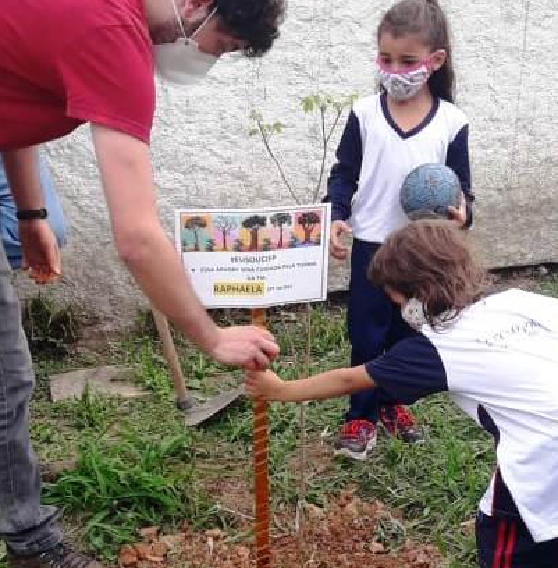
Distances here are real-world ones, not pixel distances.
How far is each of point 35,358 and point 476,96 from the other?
2.51 m

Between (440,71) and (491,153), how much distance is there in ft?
5.55

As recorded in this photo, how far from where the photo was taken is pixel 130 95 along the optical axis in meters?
1.86

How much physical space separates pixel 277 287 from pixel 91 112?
769 millimetres

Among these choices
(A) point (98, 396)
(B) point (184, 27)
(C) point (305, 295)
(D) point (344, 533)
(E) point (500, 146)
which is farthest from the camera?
(E) point (500, 146)

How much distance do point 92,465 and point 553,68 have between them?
3138 millimetres

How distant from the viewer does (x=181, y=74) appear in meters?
2.18

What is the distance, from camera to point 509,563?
232 cm

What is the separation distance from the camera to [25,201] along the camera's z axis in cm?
276

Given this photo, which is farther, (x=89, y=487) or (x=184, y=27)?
(x=89, y=487)

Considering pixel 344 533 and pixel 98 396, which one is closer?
pixel 344 533

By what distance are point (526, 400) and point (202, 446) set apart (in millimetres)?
1513

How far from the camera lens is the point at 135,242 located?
1.95 meters

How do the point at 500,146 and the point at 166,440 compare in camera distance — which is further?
the point at 500,146

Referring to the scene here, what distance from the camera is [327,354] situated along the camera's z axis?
4.11 metres

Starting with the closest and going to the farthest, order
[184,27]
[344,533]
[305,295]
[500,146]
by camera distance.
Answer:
[184,27]
[305,295]
[344,533]
[500,146]

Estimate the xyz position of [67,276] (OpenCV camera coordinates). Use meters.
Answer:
(-0.97, -0.03, 4.07)

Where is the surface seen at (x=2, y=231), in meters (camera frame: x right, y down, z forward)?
(-1.04, -0.20, 3.33)

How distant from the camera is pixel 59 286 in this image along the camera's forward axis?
4.07 m

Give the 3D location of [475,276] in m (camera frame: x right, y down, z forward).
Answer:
(0.48, -0.02, 2.27)

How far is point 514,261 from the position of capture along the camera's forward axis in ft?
16.4

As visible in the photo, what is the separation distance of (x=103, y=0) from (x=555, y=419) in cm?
140

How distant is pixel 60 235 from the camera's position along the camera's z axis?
3433 mm
